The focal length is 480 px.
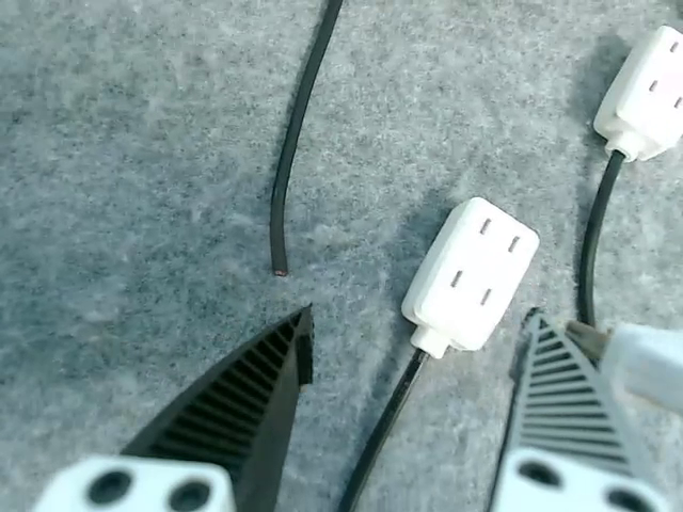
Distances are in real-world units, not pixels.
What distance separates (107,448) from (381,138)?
0.19 meters

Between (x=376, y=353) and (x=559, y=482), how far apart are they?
13.1 centimetres

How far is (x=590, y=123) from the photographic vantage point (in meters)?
0.22

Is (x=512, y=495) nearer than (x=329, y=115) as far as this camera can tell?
Yes

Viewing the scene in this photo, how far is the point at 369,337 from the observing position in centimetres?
20.6

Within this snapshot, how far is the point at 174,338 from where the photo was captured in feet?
0.74

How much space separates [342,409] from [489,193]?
4.50 inches

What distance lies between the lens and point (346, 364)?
205 millimetres

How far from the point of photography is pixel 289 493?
0.623 feet

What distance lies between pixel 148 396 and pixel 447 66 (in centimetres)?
21.5

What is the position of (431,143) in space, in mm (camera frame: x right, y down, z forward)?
(44, -54, 234)

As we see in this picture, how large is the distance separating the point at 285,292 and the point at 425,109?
11.4 cm

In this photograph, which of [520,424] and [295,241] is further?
[295,241]

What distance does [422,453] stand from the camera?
7.11 inches

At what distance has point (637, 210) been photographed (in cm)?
19.4

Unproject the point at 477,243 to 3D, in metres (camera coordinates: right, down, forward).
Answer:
(0.053, -0.004, 0.186)

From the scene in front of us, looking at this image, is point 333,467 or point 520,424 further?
point 333,467

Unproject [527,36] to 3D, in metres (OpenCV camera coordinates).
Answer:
(0.095, -0.111, 0.246)

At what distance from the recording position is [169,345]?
22.5 centimetres

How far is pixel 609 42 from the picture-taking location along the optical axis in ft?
0.77
